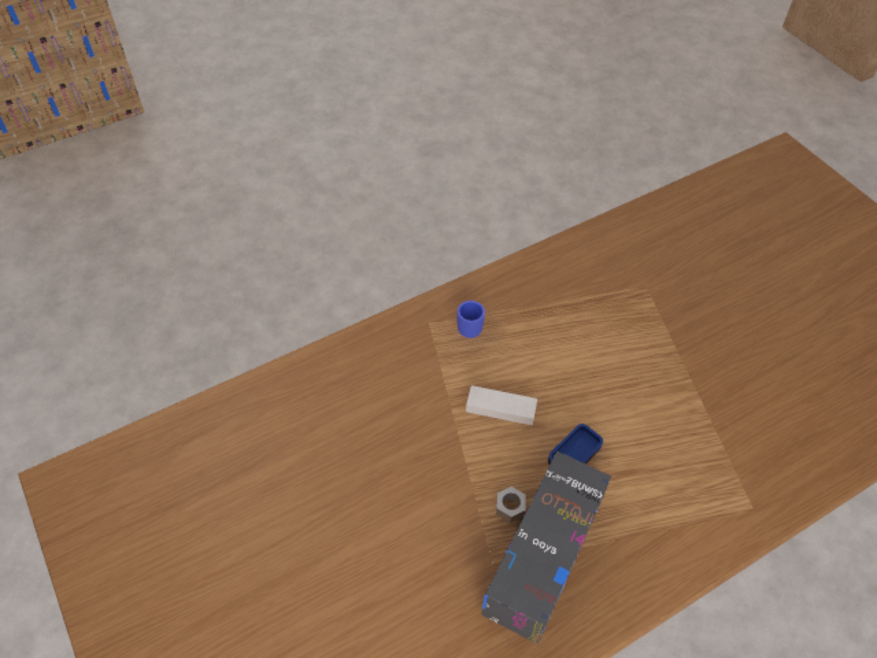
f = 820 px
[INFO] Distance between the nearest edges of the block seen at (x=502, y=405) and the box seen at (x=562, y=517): 0.070 m
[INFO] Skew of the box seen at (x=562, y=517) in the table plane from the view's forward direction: 27 degrees
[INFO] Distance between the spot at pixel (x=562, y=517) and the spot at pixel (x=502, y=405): 0.180 m
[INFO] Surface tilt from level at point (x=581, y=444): 1 degree
